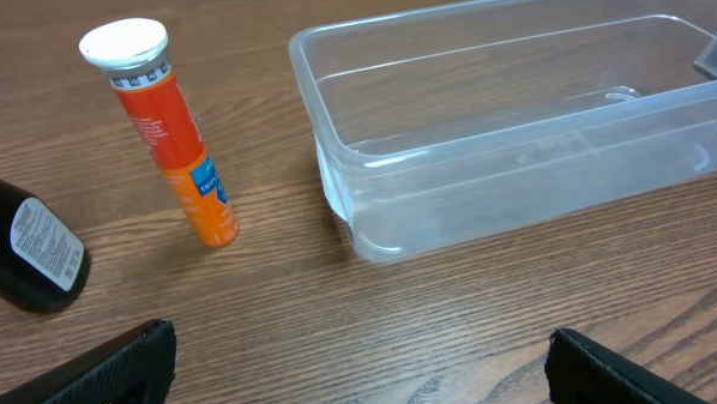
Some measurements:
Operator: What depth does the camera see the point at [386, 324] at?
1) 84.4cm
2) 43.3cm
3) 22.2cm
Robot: 3
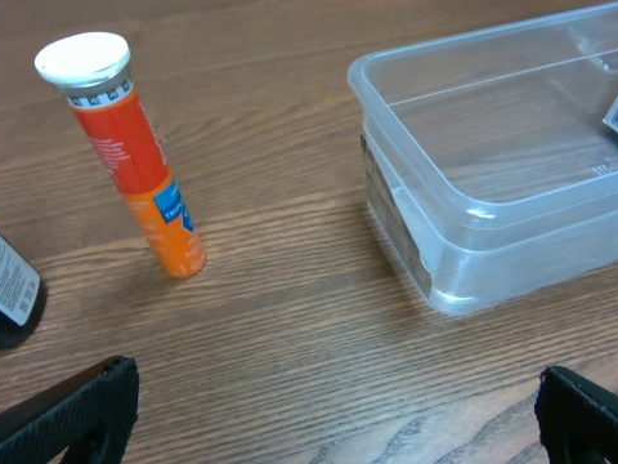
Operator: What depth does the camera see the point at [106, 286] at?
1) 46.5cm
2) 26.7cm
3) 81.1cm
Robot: 2
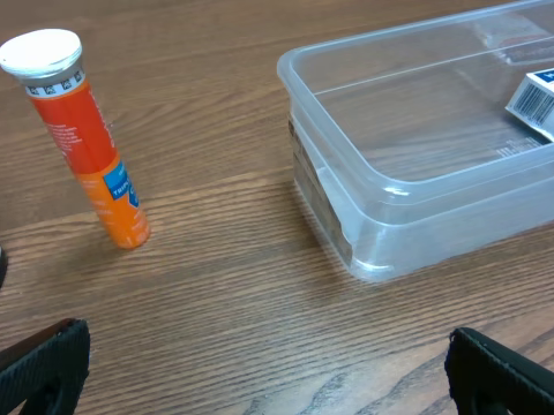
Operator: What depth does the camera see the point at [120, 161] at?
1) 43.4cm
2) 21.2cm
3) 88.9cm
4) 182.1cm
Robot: 2
